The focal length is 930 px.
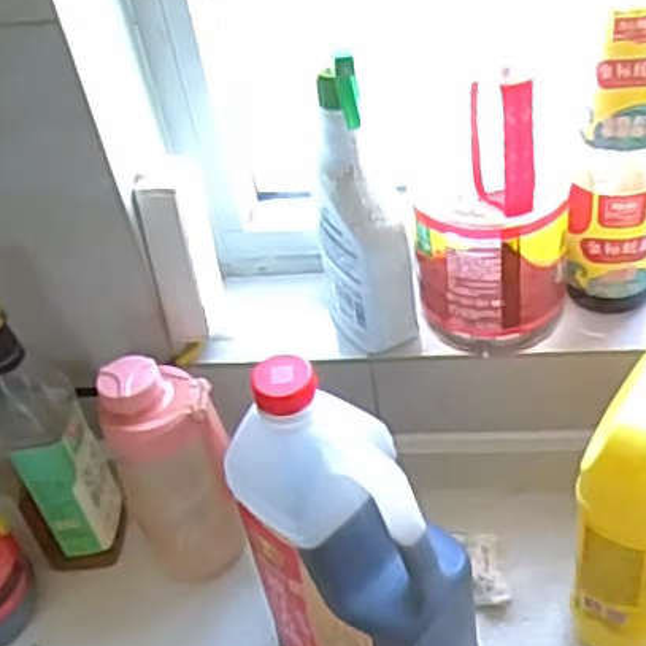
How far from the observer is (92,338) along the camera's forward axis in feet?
2.430

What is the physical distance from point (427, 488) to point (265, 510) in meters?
0.248

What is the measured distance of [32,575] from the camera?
77.5 centimetres

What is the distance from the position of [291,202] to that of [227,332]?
13.7cm

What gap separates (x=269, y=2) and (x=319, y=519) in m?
0.409

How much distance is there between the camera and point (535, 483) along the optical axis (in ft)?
2.563

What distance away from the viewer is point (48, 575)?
784 millimetres

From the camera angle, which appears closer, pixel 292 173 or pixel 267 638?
pixel 267 638

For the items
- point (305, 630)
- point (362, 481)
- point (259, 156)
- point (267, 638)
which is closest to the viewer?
point (362, 481)

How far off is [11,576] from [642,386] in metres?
0.487

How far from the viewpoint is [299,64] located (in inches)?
29.75

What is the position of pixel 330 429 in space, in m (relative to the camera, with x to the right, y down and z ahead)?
(0.005, 0.061, 0.537)

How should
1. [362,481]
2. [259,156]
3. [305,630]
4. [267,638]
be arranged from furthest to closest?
[259,156] > [267,638] > [305,630] > [362,481]

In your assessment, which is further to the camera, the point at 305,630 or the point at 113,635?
the point at 113,635

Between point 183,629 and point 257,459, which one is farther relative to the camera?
point 183,629

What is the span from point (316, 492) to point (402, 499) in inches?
1.93

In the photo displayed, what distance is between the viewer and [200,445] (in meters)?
0.680

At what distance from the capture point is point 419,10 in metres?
0.748

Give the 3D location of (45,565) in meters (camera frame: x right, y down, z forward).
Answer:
(-0.223, 0.196, 0.781)

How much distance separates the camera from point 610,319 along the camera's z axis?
0.727 m

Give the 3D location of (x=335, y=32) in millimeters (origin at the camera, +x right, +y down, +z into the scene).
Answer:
(10, -236, 746)

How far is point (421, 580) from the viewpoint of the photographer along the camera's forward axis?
0.552 meters

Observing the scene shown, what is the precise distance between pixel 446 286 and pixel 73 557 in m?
0.379
